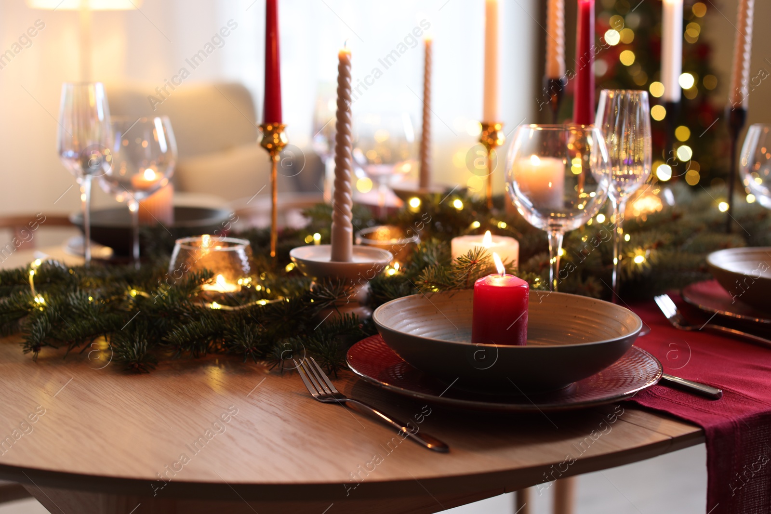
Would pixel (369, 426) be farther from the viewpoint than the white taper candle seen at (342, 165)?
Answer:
No
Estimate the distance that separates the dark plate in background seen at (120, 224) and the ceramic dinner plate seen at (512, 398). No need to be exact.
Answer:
75 centimeters
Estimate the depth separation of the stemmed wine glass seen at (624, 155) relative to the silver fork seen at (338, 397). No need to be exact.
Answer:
19 centimeters
